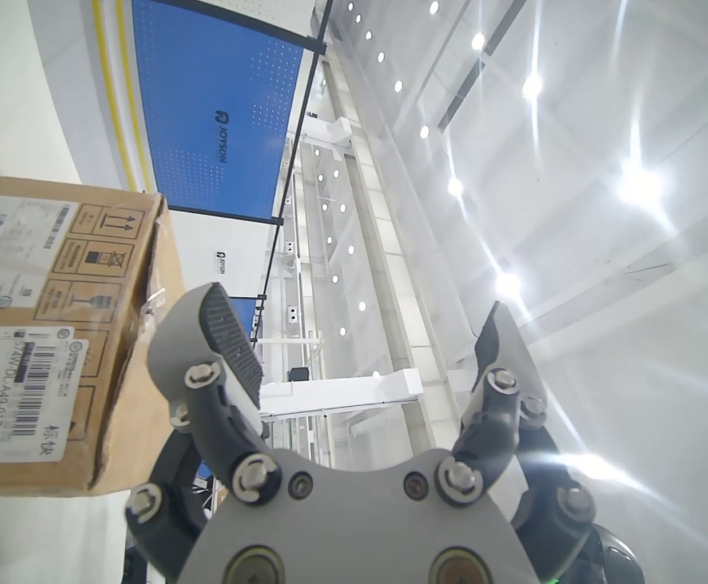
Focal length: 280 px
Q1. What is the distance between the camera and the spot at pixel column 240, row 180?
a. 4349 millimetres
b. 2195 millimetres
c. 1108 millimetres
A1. b

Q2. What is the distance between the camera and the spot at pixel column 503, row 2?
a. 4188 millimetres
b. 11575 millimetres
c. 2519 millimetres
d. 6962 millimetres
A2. a

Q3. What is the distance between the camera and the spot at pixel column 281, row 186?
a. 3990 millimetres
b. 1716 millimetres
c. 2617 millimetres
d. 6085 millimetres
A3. c

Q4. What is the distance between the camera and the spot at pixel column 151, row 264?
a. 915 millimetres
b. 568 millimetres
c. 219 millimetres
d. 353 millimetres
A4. c

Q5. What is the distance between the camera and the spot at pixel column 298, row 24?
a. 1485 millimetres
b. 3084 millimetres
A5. a

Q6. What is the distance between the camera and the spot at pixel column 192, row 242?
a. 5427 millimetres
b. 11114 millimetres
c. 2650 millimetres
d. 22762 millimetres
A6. c

